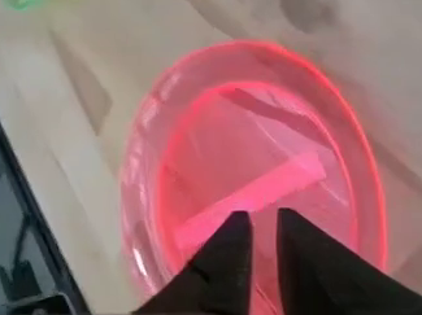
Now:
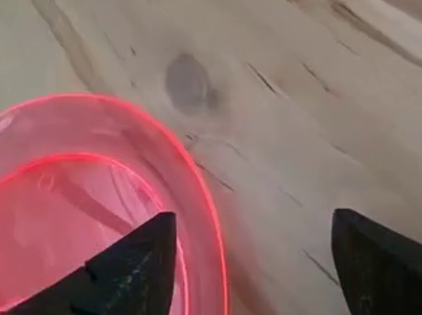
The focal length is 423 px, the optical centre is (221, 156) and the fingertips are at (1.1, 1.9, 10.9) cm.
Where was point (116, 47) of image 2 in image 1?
out of view
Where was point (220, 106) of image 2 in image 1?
[334, 20]
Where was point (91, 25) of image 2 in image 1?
out of view
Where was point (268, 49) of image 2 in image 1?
out of view
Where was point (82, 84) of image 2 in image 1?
[213, 28]
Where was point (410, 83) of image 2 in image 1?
out of view
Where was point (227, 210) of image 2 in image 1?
[361, 105]
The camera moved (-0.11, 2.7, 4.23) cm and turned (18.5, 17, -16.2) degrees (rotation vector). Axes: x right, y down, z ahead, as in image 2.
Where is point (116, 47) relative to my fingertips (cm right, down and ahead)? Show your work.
Match in image 1: out of view, so can't triangulate
Estimated depth ~ 17.8 cm
Right of the camera = (x - centre x) * depth / focal length = (116 - 221) * 17.8 / 423 = -4.4 cm
Down from the camera = (y - centre y) * depth / focal length = (47 - 156) * 17.8 / 423 = -4.6 cm
Offset = (right, down, depth) - fingertips = (-4.4, -4.6, 17.8) - (1.1, 1.9, 10.9) = (-5.5, -6.5, 6.9) cm
Between the fingers? no
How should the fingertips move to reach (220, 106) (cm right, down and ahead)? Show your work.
Match in image 1: (334, 20)
Lens distortion: small
With the camera's turn undone = (334, 20) rotated by (-18.5, -17, 16.2) degrees = (217, 179)
Disparity in y = 179 - 106 = 73 px
Pixels from centre = 179 - 156 = 23 px
Depth = (focal length * move down - pixels from centre * move ahead) / disparity = (423 * 2.7 - 23 * 4.23) / 73 = (1142.1 - 97.29) / 73 = 1044.81 / 73 = 14.3 cm
Right of the camera = (x - centre x) * depth / focal length = (220 - 221) * 14.3 / 423 = 0.0 cm
Down from the camera = (y - centre y) * depth / focal length = (106 - 156) * 14.3 / 423 = -1.7 cm
Offset = (right, down, depth) - fingertips = (0.0, -1.7, 14.3) - (1.1, 1.9, 10.9) = (-1.1, -3.6, 3.4) cm
Between the fingers? no
